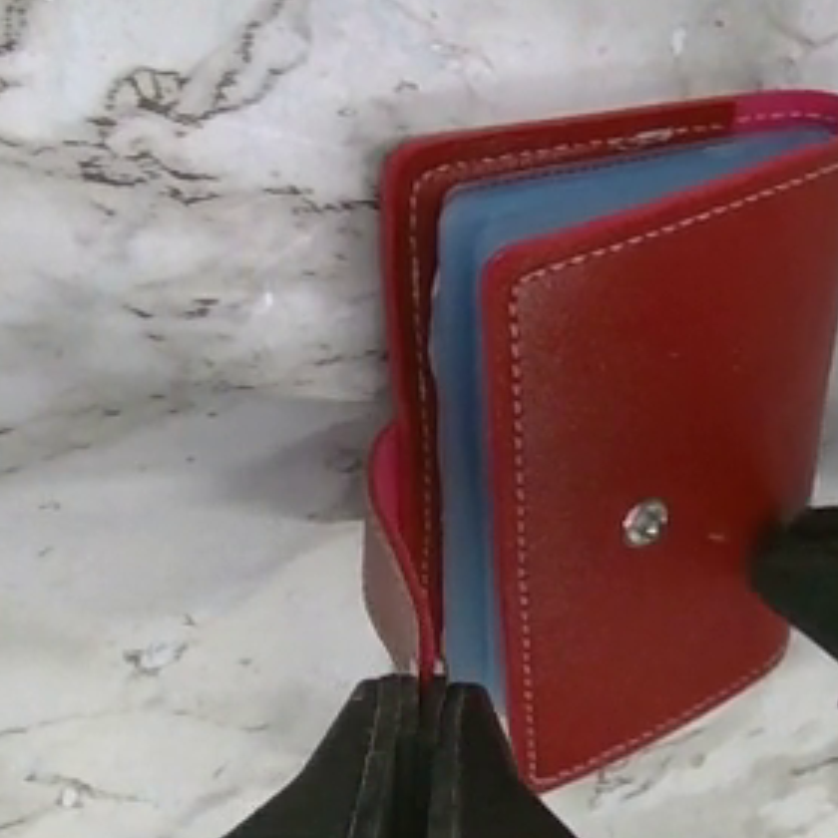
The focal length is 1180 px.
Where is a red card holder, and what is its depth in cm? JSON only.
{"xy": [659, 336], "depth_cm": 16.4}
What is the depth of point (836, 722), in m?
0.29
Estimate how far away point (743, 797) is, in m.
0.29
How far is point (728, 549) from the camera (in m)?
0.20
